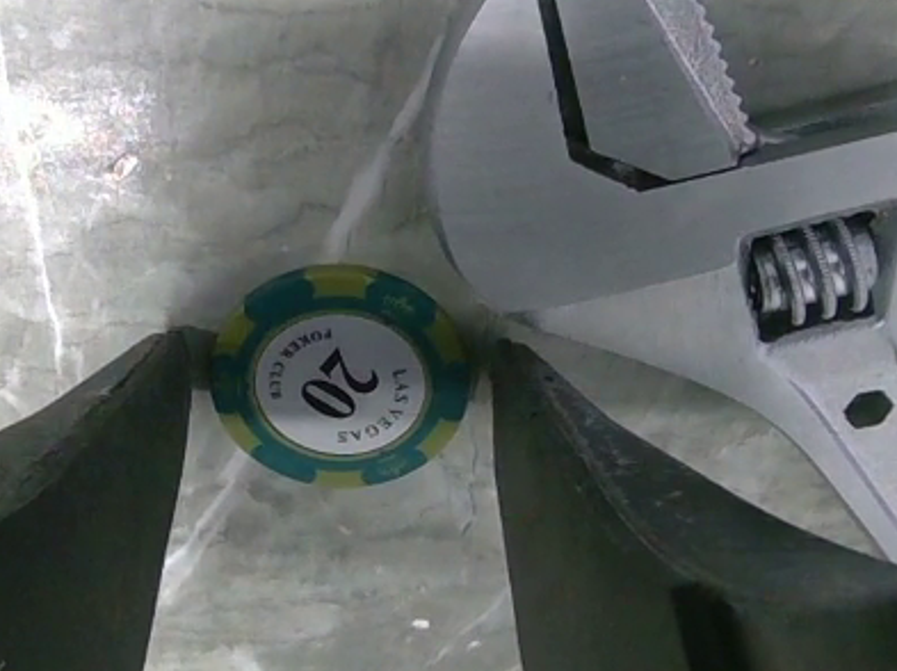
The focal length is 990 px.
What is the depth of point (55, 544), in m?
0.087
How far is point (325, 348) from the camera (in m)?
0.148
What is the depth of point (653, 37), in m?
0.116
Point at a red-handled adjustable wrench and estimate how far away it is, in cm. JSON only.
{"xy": [692, 195], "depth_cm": 12.2}
